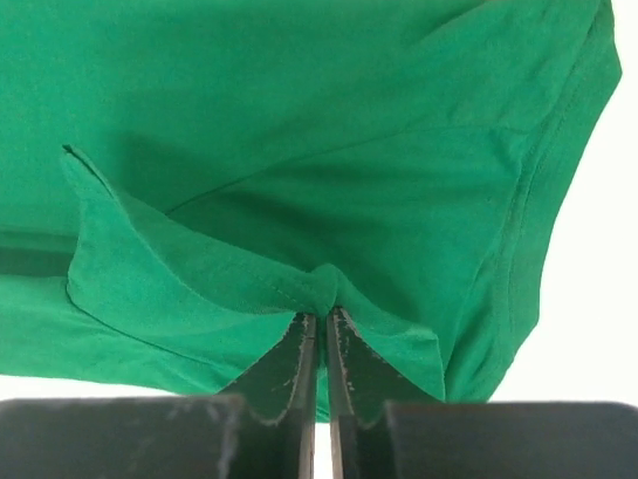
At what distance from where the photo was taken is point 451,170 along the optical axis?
0.766 feet

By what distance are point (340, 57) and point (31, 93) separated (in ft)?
0.550

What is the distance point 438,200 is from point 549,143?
0.061 meters

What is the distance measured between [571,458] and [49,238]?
28.9cm

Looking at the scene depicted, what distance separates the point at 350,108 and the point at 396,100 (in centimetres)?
2.3

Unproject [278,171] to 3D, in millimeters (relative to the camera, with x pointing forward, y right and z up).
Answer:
(241, -21, 35)

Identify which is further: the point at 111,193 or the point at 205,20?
the point at 205,20

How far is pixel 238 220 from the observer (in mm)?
247

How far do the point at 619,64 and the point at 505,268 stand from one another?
0.112 metres

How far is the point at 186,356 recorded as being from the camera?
0.248 m

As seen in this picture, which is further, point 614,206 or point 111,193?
point 614,206

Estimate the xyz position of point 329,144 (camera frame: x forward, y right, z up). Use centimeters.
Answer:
(23.7, 0.6, 4.9)

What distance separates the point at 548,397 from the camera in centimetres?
26.2

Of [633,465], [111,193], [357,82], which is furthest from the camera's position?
[357,82]

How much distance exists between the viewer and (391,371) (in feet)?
0.291

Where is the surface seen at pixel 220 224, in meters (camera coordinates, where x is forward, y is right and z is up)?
(0.249, -0.053, 0.008)

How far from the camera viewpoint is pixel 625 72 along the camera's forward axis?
0.219 meters

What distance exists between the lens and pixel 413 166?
0.769 feet

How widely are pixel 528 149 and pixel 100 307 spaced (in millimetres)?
225

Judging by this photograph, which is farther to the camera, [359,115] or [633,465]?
[359,115]

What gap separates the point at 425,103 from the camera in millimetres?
228

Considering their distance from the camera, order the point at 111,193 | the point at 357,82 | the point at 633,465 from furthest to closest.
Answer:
the point at 357,82 → the point at 111,193 → the point at 633,465

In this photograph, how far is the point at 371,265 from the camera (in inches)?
9.70
